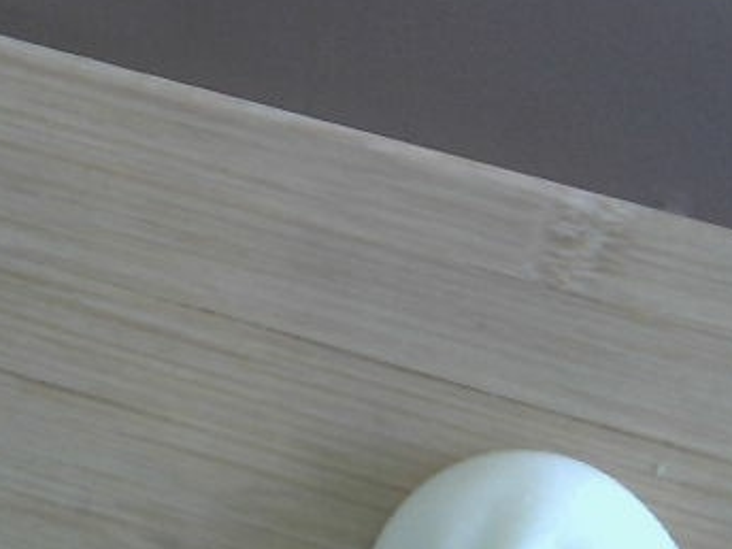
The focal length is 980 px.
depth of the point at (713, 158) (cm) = 20.1
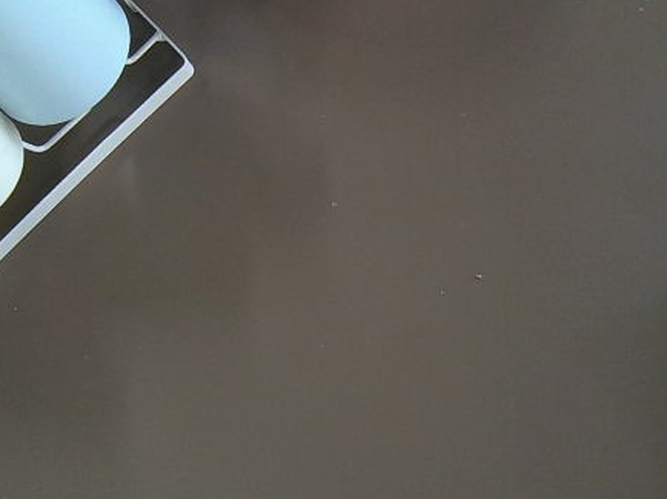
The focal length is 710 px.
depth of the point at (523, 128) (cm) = 39.9
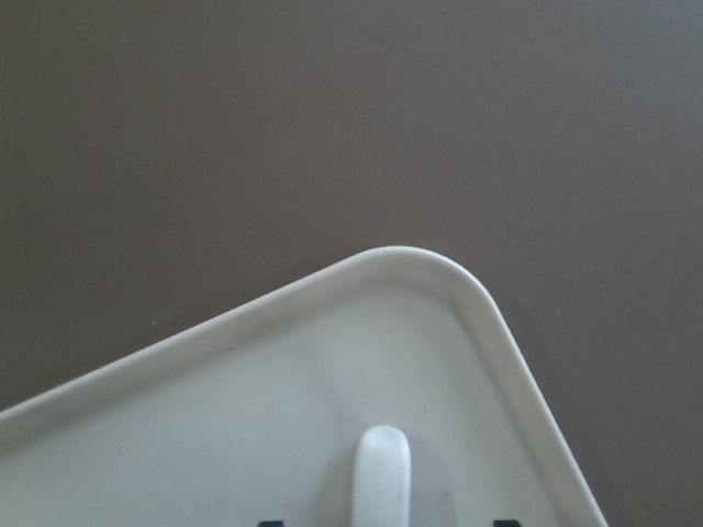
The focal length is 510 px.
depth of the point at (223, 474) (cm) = 15.9
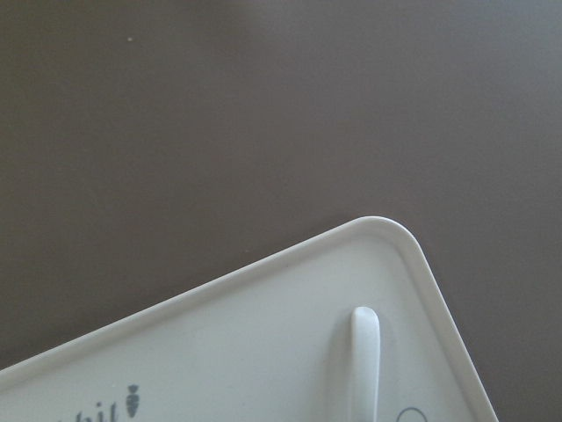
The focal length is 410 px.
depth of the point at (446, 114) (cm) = 29.9
